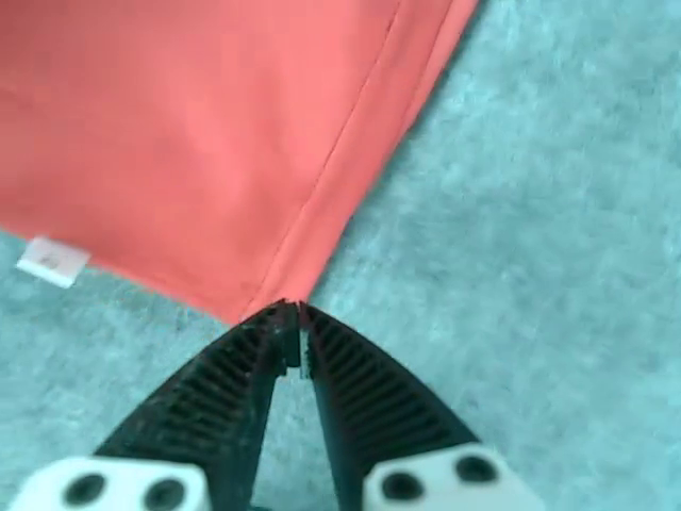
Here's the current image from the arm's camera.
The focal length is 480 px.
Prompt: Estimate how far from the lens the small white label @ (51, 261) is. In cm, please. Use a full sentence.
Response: From the viewpoint of this photo, the small white label @ (51, 261) is 16.0 centimetres away.

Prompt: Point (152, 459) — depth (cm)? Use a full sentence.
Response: The estimated depth of point (152, 459) from the camera is 8.0 centimetres.

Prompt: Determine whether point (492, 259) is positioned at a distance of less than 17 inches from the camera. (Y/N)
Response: Y

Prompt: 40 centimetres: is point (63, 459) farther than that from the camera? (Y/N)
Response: N

